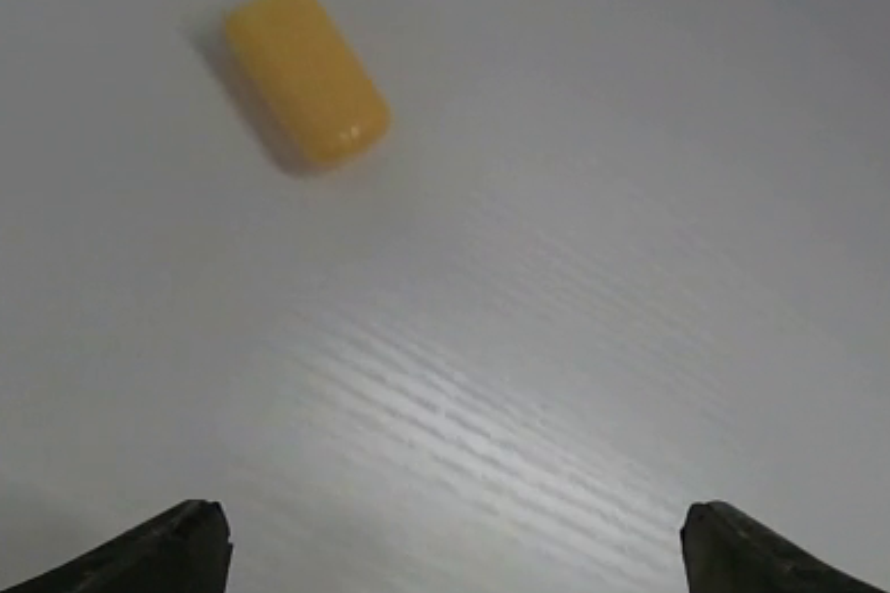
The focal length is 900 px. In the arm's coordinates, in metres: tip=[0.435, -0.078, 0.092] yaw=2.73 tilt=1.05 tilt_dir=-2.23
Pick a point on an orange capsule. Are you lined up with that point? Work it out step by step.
Orange capsule: at (286, 42)
Going straight down, the gripper lands at: (344, 518)
Error right in the picture ≈ -0.020 m
Error up in the picture ≈ 0.106 m
Picture right, in the arm's axes = (cos(yaw), sin(yaw)) = (cos(2.73), sin(2.73)) = (-0.916, 0.400)
Picture up, in the arm's axes = (-sin(yaw), cos(yaw)) = (-0.400, -0.916)
Move = error right × picture right + error up × picture up = -0.020 × (-0.916, 0.400) + 0.106 × (-0.400, -0.916) = (-0.024, -0.105) m
Target = tip + move = (0.435, -0.078) + (-0.024, -0.105) = (0.411, -0.183) m
Length of the move = √((-0.024)² + (-0.105)²) = 0.108 m
Lined up (within 0.02 m)? 0.108 ≥ 0.02, so no
